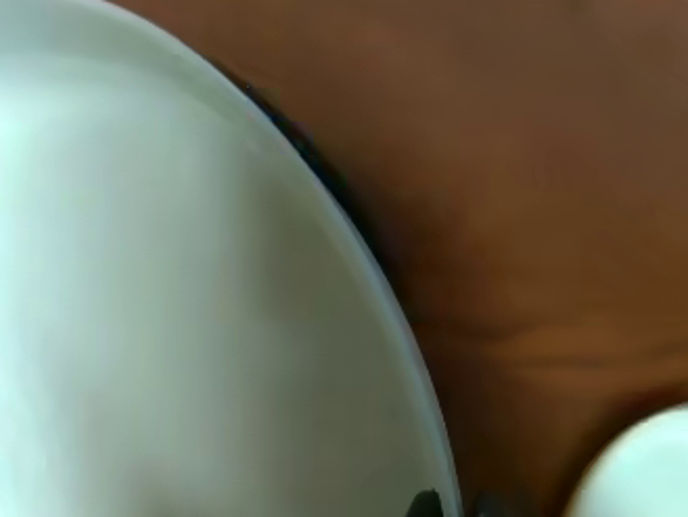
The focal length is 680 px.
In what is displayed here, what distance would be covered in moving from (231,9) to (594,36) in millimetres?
249

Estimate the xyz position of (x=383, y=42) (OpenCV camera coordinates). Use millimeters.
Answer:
(24, -123, 395)

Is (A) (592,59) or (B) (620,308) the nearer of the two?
(B) (620,308)

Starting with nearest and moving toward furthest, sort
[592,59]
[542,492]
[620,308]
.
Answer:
[542,492]
[620,308]
[592,59]

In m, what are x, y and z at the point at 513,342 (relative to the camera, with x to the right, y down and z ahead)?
(0.089, 0.044, 0.346)

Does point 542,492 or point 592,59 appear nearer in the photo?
point 542,492

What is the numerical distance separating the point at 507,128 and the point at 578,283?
102mm

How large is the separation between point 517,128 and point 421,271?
0.400 feet

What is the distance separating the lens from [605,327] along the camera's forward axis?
0.368m

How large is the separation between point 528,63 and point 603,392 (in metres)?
0.212

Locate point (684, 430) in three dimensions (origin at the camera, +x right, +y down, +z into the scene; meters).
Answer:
(0.188, 0.094, 0.347)

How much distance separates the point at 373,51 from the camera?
38.9 centimetres

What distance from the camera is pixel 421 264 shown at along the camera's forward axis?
346 millimetres

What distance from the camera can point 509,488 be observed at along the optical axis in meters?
0.314

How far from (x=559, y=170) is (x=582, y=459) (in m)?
0.172

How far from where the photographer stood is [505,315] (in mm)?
351

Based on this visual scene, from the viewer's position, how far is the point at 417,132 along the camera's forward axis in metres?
0.378

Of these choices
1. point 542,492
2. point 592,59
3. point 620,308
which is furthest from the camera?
point 592,59

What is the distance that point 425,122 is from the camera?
1.254 feet

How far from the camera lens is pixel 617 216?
0.403 metres

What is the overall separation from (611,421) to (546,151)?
0.165m

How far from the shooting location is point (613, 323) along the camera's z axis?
0.371 m

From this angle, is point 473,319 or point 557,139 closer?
point 473,319
